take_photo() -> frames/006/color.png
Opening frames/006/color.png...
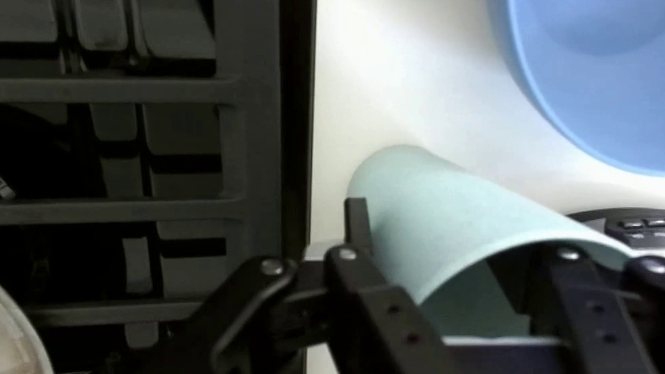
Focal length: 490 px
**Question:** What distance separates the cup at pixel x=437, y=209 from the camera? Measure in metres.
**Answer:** 0.164 m

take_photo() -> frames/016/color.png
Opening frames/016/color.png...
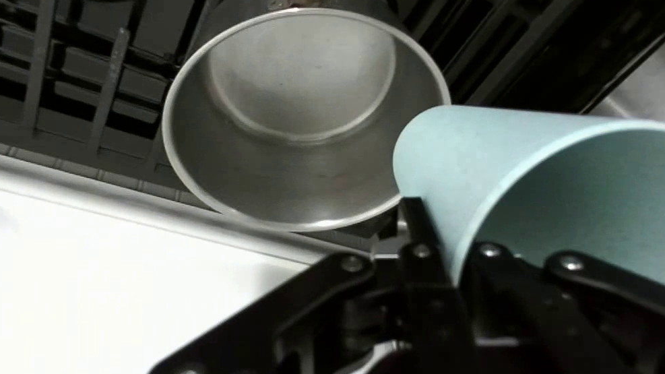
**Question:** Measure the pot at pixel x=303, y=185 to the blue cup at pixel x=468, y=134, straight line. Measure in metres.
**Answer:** 0.285 m

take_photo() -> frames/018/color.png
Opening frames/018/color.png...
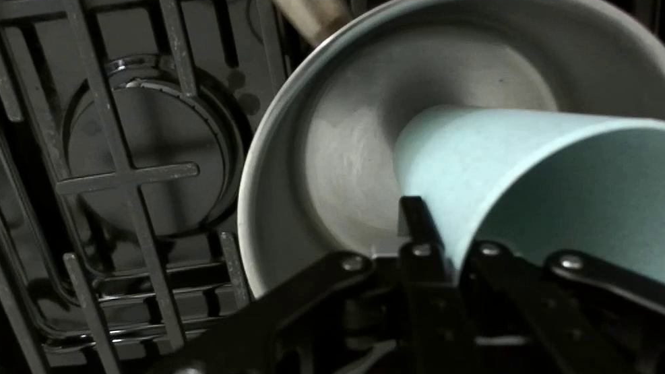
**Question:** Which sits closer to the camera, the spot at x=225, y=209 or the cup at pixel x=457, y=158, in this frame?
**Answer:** the cup at pixel x=457, y=158

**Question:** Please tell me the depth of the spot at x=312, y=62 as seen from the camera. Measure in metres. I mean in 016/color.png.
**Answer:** 0.411 m

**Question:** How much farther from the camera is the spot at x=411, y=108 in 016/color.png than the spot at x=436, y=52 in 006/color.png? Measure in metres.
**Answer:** 0.149 m

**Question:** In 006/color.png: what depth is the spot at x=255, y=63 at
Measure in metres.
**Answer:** 0.194 m

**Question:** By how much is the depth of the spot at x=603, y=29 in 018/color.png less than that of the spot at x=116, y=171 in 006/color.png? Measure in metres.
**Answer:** 0.059 m

